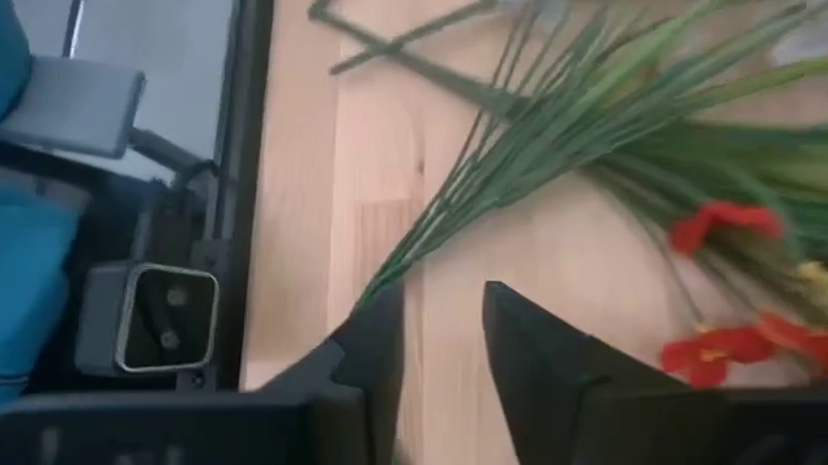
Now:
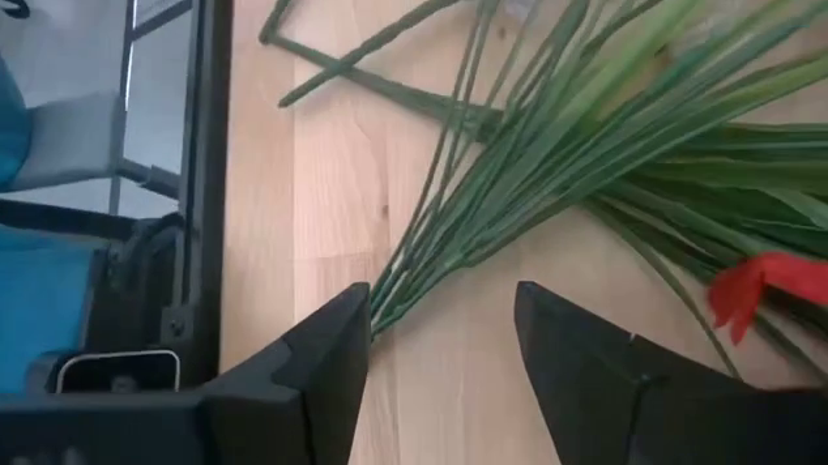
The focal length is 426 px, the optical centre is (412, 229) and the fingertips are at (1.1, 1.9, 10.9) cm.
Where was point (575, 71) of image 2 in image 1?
[588, 73]
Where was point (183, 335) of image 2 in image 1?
[216, 265]
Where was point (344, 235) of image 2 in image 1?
[382, 185]
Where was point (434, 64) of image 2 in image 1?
[471, 56]
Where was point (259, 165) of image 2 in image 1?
[299, 122]
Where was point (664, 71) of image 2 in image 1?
[651, 79]
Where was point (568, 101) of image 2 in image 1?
[582, 94]
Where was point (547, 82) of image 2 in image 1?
[570, 81]
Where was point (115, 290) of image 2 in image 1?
[167, 216]
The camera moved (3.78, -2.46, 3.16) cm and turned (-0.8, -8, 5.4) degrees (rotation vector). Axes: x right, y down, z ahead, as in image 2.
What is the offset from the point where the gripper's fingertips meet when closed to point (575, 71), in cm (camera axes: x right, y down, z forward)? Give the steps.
In image 1: (588, 73)
Lens distortion: small
With the camera's turn undone = (588, 73) rotated by (0.8, 8, -5.4) degrees = (646, 35)
Parallax in x = 646 − 575 = 71 px
Pixels from centre = 646 − 412 = 234 px
Depth = (focal length × move right − pixels from centre × move ahead) ÷ parallax = (426 × 3.78 − 234 × 3.16) ÷ 71 = (1610.28 − 739.44) ÷ 71 = 870.84 ÷ 71 = 12.3 cm
Right of the camera = (x − centre x) × depth ÷ focal length = (575 − 412) × 12.3 ÷ 426 = 4.7 cm
Down from the camera = (y − centre y) × depth ÷ focal length = (71 − 229) × 12.3 ÷ 426 = -4.6 cm
From the fingertips = (right, down, depth) − fingertips = (4.7, -4.6, 12.3) − (1.1, 1.9, 10.9) = (3.6, -6.5, 1.4) cm
Between the fingers? no
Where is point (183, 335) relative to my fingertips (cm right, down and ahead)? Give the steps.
In image 1: (216, 265)
Lens distortion: small
With the camera's turn undone = (216, 265) rotated by (0.8, 8, -5.4) degrees = (288, 272)
Parallax in x = 288 − 183 = 105 px
Pixels from centre = 288 − 412 = -124 px
Depth = (focal length × move right − pixels from centre × move ahead) ÷ parallax = (426 × 3.78 − (-124) × 3.16) ÷ 105 = (1610.28 − (-391.84)) ÷ 105 = 2002.12 ÷ 105 = 19.1 cm
Right of the camera = (x − centre x) × depth ÷ focal length = (183 − 412) × 19.1 ÷ 426 = -10.3 cm
Down from the camera = (y − centre y) × depth ÷ focal length = (335 − 229) × 19.1 ÷ 426 = 4.8 cm
From the fingertips = (right, down, depth) − fingertips = (-10.3, 4.8, 19.1) − (1.1, 1.9, 10.9) = (-11.4, 2.9, 8.2) cm
Between the fingers? no
